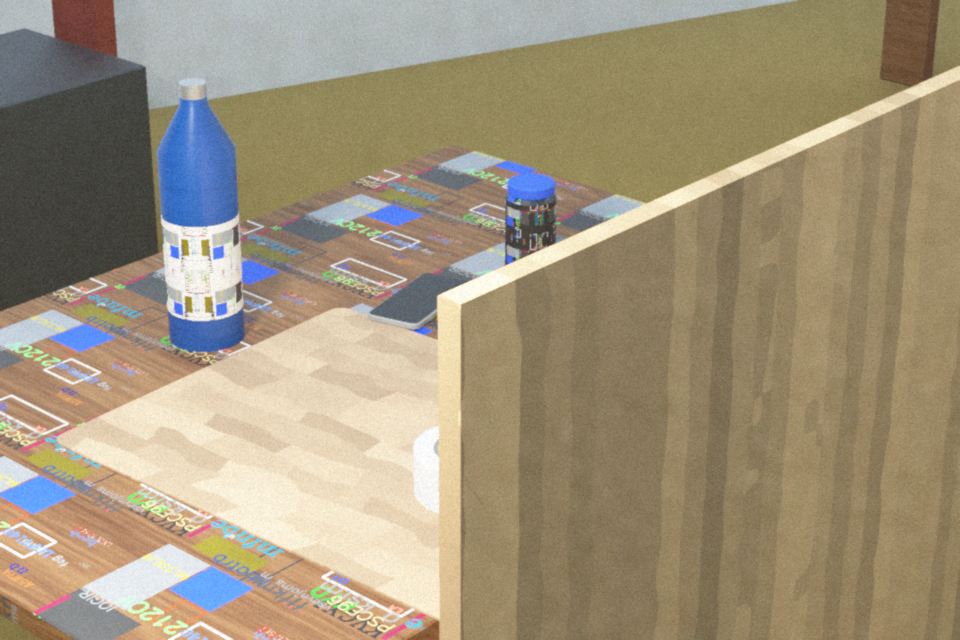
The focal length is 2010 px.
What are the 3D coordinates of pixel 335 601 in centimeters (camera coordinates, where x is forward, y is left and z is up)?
(184.0, 13.2, -25.8)

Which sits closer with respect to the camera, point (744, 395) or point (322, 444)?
point (744, 395)

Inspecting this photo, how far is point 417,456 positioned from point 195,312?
43.4 centimetres

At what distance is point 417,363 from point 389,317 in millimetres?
114

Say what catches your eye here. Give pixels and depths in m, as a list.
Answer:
- bottle (200, 226): 2.256 m
- phone (414, 302): 2.425 m

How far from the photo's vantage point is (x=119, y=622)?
5.928 feet

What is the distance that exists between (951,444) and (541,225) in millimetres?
707

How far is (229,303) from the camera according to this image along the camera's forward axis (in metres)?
2.311

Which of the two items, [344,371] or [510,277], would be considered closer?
[510,277]

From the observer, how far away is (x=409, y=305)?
241.7cm

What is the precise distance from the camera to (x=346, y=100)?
17.004 ft

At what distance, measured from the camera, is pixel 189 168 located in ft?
7.308

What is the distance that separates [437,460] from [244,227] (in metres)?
0.788

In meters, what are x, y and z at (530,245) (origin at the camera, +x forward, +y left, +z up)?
(2.491, -0.063, 0.092)

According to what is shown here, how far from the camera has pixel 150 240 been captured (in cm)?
413.3

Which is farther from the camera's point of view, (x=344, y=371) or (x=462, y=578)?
(x=344, y=371)

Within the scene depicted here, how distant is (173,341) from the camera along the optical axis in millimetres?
2336

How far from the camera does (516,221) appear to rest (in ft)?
8.149
